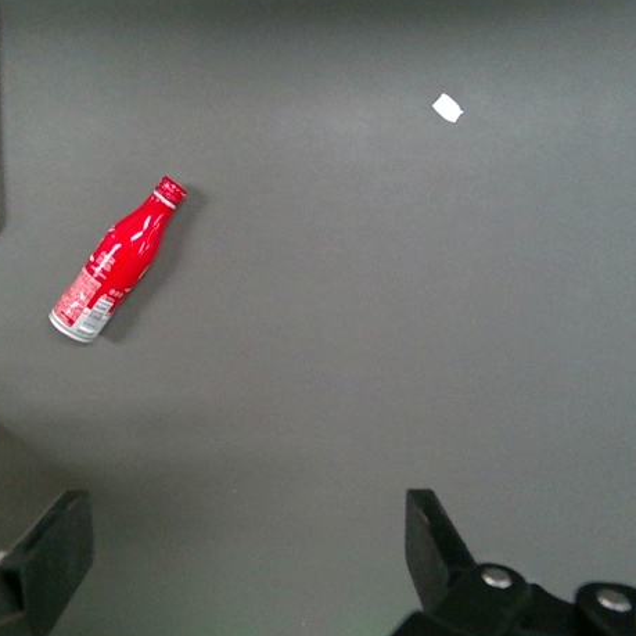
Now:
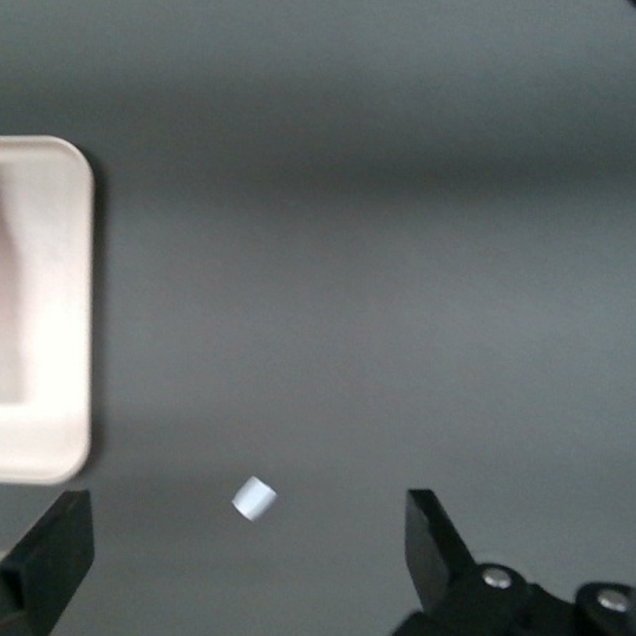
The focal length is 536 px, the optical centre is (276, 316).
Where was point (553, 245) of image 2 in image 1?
[334, 69]
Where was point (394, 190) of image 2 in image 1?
[215, 25]
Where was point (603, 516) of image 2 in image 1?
[366, 271]
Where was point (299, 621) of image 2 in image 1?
[151, 347]
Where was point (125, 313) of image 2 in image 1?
[16, 121]
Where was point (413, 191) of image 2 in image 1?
[230, 26]
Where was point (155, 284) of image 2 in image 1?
[38, 98]
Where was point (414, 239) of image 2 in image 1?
[231, 63]
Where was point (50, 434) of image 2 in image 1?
out of view
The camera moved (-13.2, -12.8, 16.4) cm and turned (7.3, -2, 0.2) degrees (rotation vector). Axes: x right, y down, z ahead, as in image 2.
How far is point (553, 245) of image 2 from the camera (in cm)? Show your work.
In image 1: (334, 69)
Lens distortion: small
Without the rotation = (334, 69) rotated by (-7.3, 2, -0.2) degrees = (349, 147)
Parallax in x = 349 - 553 = -204 px
Pixels from centre = 349 - 276 = 73 px
Depth = (focal length × move right - pixels from centre × move ahead) / parallax = (536 × (-13.2) - 73 × 16.4) / (-204) = (-7075.2 - 1197.2) / (-204) = -8272.4 / (-204) = 40.6 cm
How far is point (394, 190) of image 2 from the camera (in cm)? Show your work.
In image 1: (215, 25)
Lens distortion: small
Without the rotation = (215, 25) rotated by (-7.3, 2, -0.2) degrees = (236, 109)
Parallax in x = 236 - 394 = -158 px
Pixels from centre = 236 - 276 = -40 px
Depth = (focal length × move right - pixels from centre × move ahead) / parallax = (536 × (-13.2) - (-40) × 16.4) / (-158) = (-7075.2 - (-656)) / (-158) = -6419.2 / (-158) = 40.6 cm
